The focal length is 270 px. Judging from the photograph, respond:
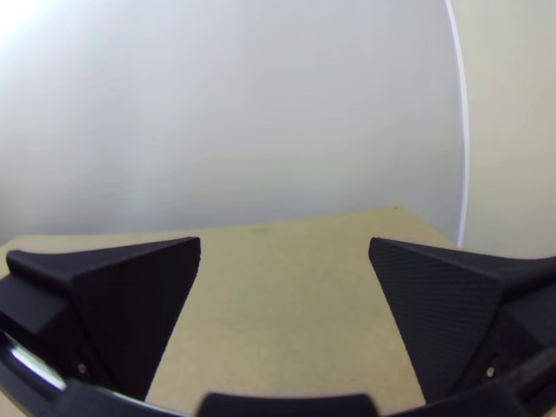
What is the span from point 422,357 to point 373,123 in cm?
61.4

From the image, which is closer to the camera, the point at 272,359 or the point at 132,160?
the point at 272,359

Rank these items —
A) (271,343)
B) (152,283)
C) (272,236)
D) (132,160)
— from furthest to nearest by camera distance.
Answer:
(132,160)
(272,236)
(271,343)
(152,283)

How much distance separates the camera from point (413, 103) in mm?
576

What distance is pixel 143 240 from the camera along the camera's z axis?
53.1 cm

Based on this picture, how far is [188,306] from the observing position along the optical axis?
316 millimetres

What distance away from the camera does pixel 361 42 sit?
20.77 inches

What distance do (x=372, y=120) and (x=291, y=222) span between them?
0.315m

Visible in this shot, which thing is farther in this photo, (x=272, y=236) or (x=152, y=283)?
(x=272, y=236)

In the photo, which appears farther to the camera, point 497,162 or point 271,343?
point 497,162

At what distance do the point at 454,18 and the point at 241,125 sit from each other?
68.2 cm

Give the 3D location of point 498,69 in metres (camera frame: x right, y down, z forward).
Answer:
(0.539, -0.319, 0.409)

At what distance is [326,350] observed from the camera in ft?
0.746

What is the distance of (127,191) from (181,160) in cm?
18.9

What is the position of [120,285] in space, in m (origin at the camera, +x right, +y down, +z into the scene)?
(-0.040, 0.020, 0.057)

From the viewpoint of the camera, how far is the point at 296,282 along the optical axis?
13.75 inches

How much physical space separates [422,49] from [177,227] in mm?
807

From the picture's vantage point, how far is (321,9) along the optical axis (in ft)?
1.644

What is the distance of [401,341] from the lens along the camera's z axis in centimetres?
21.5

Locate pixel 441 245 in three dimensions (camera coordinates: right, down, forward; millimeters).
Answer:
(237, 61, 334)

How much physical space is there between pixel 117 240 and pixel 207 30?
548mm

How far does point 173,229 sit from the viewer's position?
67.0 centimetres

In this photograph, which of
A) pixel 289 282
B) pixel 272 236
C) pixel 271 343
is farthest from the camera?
pixel 272 236
